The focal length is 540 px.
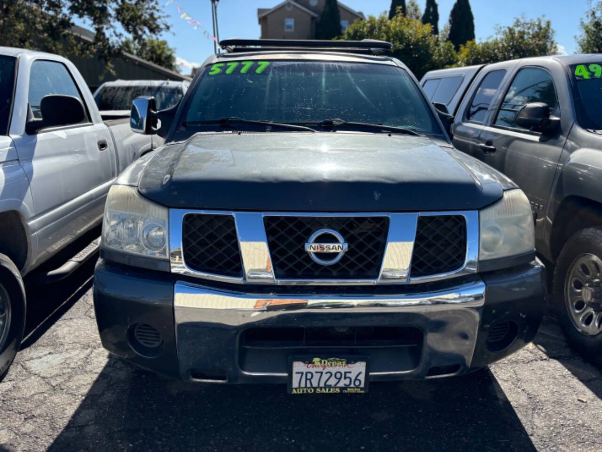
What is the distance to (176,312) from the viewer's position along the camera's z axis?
2287 mm

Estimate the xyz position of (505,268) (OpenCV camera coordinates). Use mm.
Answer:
(948, 197, 2494)

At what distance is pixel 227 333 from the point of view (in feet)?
7.50

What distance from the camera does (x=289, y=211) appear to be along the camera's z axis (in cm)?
229

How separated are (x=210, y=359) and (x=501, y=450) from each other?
1434mm

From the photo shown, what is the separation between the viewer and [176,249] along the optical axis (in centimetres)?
233

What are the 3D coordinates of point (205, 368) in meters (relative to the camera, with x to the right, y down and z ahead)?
(-0.42, 0.62, 2.35)

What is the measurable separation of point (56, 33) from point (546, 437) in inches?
577

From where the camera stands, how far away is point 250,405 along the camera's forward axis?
2871 millimetres

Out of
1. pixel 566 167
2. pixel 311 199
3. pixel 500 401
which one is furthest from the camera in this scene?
pixel 566 167

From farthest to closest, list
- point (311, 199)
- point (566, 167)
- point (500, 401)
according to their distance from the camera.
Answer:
point (566, 167), point (500, 401), point (311, 199)

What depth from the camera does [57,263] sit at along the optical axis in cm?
430

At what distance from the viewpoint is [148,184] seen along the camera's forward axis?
2.49 metres

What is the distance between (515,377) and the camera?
10.5 ft

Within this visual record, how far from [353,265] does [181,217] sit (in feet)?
2.56

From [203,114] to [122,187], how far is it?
119 cm

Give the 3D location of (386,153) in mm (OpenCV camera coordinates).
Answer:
(445, -376, 2801)

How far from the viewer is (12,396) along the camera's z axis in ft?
9.59

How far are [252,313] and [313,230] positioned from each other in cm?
44

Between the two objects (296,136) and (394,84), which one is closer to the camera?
(296,136)

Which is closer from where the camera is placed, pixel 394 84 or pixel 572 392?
pixel 572 392

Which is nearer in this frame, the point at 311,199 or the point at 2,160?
the point at 311,199

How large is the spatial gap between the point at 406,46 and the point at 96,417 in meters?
28.4
